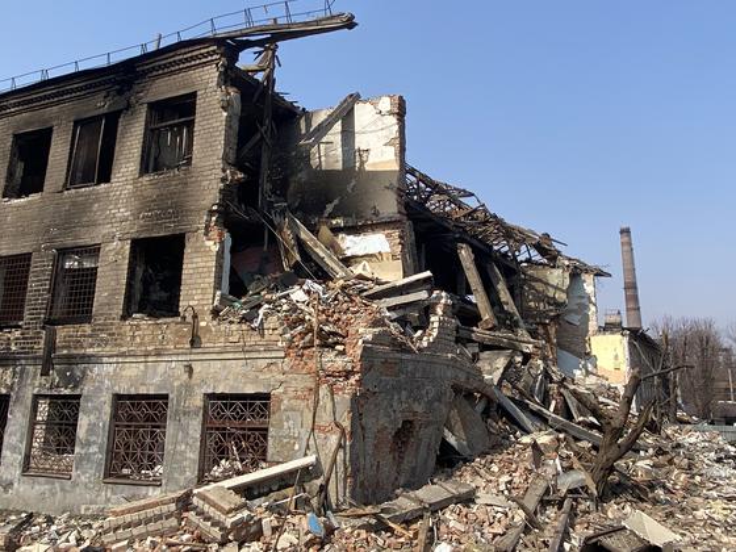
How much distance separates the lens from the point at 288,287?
403 inches

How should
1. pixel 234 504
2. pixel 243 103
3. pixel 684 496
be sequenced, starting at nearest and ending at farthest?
pixel 234 504 < pixel 684 496 < pixel 243 103

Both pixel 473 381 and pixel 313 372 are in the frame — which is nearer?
pixel 313 372

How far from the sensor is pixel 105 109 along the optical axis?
1241 centimetres

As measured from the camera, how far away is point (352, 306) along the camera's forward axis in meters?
8.65

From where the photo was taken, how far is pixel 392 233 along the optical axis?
12.4 m

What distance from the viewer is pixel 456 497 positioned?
27.2ft

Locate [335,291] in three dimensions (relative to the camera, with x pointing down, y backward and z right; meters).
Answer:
(0.25, -9.26, -0.51)

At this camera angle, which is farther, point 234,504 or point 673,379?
point 673,379

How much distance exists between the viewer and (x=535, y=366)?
14.2 metres

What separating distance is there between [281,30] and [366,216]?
4.21 metres

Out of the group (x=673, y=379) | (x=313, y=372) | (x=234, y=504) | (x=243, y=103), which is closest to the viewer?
(x=234, y=504)

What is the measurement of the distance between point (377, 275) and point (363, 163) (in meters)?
2.74

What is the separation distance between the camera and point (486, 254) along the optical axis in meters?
17.3

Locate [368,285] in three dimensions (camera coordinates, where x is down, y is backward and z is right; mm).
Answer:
(180, -10359, 22)

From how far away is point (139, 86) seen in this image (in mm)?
12153

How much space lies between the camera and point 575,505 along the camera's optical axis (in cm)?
894

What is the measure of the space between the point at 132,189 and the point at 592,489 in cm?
1005

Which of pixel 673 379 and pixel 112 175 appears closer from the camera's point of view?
pixel 112 175

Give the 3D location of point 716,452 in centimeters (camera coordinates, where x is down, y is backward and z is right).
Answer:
(494, -1550, 975)

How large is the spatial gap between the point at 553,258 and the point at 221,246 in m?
13.0

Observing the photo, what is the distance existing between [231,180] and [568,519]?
8093 mm

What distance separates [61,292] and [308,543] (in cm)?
784
